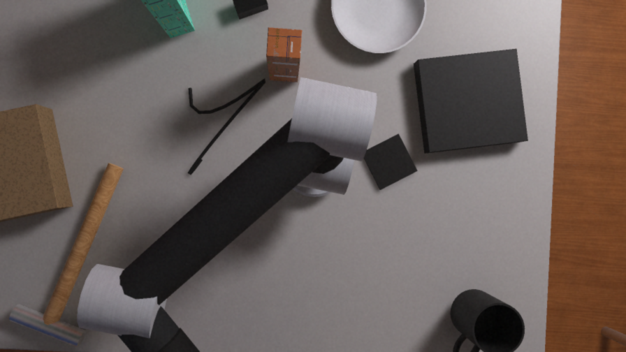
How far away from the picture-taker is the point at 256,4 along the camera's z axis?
898 millimetres

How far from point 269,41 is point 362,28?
231 millimetres

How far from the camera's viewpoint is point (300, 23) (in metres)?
0.931

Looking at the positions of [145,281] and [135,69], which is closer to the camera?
[145,281]

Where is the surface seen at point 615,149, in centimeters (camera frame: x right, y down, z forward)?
(87.4, -7.8, 166.9)

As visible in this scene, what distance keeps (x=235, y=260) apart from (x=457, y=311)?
0.356m

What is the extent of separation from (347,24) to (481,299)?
47.2cm

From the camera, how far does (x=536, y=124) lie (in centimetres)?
94.6

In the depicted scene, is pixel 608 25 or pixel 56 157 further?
pixel 608 25

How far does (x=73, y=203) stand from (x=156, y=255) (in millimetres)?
288

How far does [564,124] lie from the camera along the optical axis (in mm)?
1663

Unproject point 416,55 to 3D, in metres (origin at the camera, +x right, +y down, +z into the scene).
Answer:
(0.168, -0.196, 0.938)

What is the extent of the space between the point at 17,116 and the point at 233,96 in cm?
31.9

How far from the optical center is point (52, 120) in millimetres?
898

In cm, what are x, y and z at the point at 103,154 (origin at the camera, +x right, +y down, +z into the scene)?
(-33.0, -3.4, 91.3)

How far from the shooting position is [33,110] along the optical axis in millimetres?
850

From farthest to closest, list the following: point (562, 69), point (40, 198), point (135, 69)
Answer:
point (562, 69), point (135, 69), point (40, 198)

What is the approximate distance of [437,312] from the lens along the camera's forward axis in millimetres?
933

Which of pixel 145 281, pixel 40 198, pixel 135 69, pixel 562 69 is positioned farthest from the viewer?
pixel 562 69

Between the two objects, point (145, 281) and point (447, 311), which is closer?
point (145, 281)

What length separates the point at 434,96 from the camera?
2.968 feet

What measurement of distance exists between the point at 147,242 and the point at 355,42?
0.454 m

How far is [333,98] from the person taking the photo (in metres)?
0.642
